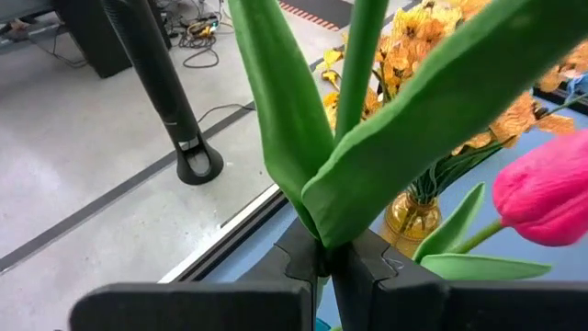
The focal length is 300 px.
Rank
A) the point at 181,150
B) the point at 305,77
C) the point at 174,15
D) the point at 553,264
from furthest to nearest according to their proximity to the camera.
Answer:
the point at 174,15
the point at 181,150
the point at 553,264
the point at 305,77

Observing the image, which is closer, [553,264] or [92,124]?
[553,264]

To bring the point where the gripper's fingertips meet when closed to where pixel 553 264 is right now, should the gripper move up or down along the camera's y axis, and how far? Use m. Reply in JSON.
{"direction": "down", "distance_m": 0.107}

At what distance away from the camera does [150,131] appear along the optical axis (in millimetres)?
1808

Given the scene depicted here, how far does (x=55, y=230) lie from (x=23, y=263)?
172 mm

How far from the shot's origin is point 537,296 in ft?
0.113

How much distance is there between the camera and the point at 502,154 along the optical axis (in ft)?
1.658

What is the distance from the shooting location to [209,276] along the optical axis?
0.392 metres

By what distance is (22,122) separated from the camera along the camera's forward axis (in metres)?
1.912

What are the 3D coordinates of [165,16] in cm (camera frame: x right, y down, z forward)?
(-116.3, -135.1, 262.0)

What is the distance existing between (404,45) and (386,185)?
0.152 m

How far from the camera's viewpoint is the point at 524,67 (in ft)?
0.186

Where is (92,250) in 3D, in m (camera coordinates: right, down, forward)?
(-0.929, 0.374, 1.339)

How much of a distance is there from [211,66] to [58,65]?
4.060 ft

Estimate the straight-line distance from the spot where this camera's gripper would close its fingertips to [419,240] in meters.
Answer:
0.274

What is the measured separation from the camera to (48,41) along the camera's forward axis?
2.463 meters

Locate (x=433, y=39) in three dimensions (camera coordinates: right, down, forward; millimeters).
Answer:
(86, -81, 186)

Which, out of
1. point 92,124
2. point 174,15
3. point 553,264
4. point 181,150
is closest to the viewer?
point 553,264

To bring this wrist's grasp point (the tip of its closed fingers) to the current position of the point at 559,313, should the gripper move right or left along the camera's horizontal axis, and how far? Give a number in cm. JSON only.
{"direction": "right", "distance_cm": 2.1}

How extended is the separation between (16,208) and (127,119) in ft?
2.406

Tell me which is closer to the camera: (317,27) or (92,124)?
(92,124)

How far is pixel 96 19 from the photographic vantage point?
191.8 centimetres

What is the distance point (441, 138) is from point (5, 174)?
90.16 inches

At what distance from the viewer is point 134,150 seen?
5.617ft

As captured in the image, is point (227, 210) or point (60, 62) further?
point (60, 62)

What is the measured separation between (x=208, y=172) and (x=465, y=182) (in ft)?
4.217

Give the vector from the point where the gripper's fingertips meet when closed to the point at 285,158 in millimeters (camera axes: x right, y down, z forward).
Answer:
(-14, -22, -20)
